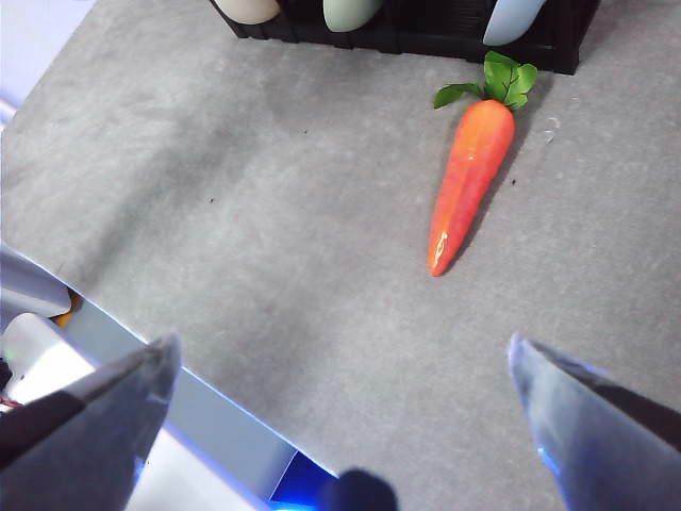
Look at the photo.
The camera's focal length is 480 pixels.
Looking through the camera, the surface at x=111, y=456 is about 98 millimeters away.
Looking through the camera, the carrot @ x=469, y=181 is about 362 millimeters away.
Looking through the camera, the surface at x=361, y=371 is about 363 millimeters away.
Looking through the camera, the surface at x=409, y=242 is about 389 millimeters away.
